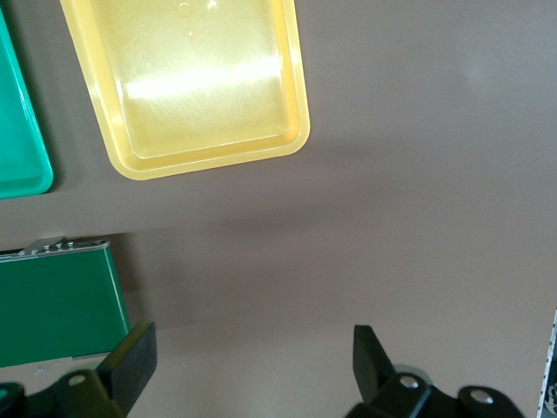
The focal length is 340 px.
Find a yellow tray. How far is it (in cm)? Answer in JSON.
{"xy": [196, 84], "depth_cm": 44.3}
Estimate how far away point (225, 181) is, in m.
0.484
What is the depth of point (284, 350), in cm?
57.8
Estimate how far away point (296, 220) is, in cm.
51.4
